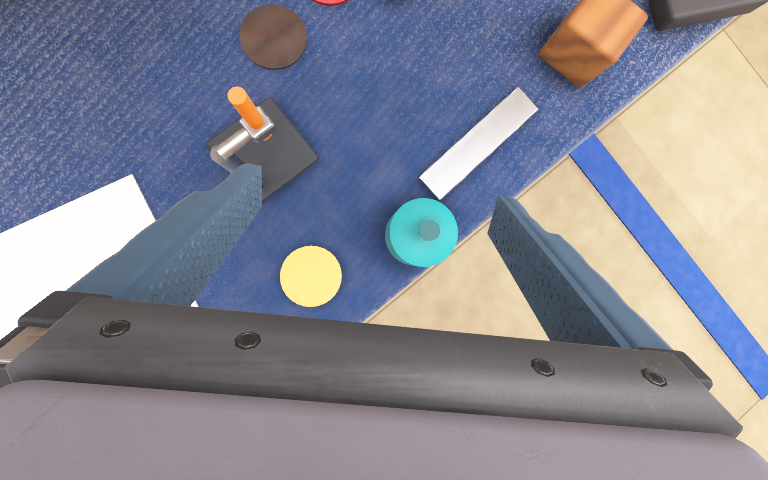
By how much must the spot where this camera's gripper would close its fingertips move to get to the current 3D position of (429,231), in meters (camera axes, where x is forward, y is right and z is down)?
(0.251, 0.058, 0.011)

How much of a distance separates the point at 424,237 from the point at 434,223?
0.84 inches

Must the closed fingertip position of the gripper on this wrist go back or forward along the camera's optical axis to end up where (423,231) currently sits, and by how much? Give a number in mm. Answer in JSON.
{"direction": "forward", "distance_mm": 250}

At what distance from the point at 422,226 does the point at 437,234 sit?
0.021 meters

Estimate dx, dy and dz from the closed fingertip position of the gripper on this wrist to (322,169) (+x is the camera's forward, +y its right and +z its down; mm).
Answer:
(356, -91, -85)

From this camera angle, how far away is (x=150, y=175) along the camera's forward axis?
21.34 inches

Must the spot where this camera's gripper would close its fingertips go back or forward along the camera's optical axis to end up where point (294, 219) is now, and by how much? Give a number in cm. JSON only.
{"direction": "forward", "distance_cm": 34.9}

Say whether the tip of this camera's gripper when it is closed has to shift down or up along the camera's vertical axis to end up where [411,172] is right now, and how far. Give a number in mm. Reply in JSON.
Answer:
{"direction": "up", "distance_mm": 83}

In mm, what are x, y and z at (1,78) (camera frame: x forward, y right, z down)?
(532, -547, -231)

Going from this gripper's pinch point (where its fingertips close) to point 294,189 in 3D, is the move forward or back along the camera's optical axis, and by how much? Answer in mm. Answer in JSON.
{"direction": "forward", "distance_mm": 351}

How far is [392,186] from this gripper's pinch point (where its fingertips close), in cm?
36.9

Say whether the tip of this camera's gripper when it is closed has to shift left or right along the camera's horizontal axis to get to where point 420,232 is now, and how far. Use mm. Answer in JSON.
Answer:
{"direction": "right", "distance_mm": 47}

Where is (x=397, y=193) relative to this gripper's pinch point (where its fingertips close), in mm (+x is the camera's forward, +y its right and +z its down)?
(363, 23, -50)

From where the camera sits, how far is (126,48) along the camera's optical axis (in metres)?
0.548

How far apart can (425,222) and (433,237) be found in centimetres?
2.1

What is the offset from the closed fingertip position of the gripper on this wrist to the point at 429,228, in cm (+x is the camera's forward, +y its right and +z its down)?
(25.1, 5.8, 0.8)

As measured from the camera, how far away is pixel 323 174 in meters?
0.563

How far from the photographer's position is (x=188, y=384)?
61 millimetres

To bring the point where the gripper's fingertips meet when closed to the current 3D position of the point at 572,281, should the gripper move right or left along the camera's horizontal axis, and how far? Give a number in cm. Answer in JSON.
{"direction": "right", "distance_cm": 6.9}

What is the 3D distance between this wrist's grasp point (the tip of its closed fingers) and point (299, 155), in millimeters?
382
